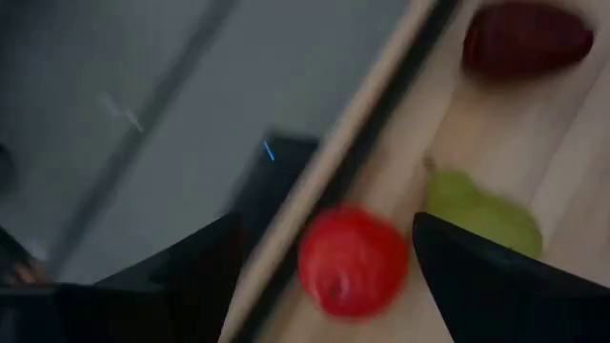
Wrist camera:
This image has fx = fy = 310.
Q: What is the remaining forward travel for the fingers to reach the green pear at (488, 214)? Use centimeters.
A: About 7.8 centimeters, forward only.
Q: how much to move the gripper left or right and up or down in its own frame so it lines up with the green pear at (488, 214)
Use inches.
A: Move 4.1 inches right and 1.4 inches down.
